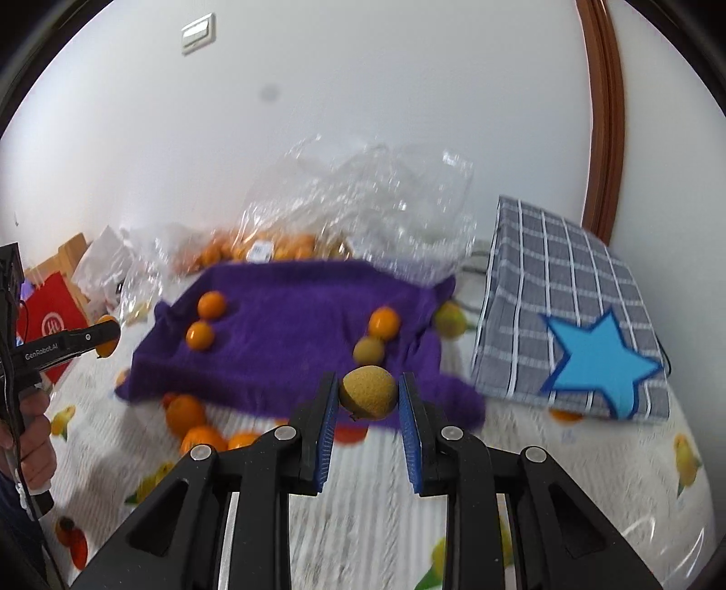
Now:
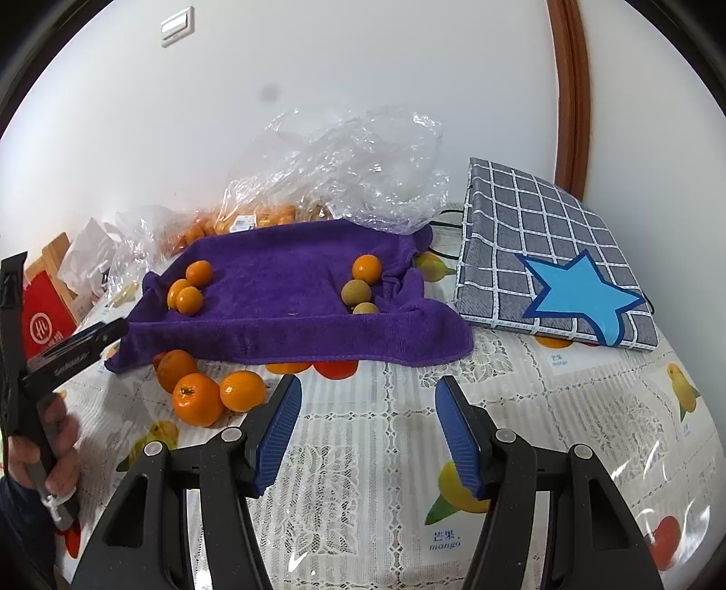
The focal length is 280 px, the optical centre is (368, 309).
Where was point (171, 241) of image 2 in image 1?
[186, 261]
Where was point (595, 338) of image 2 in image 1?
[608, 413]
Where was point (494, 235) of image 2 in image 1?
[518, 292]
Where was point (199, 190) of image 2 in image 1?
[218, 208]
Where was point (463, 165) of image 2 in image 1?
[490, 200]
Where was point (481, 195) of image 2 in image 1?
[508, 244]
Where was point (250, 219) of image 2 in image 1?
[268, 247]
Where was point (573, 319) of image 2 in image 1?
[589, 392]
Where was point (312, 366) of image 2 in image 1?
hidden
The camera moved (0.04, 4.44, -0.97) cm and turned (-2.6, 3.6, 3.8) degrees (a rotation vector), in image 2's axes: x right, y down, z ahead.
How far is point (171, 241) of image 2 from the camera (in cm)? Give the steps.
In image 1: (186, 261)
Lens distortion: too large to triangulate
Depth by eye ≈ 41.1 cm
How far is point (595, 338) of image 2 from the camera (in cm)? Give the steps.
In image 1: (608, 413)
Lens distortion: too large to triangulate
Depth by eye ≈ 19.5 cm
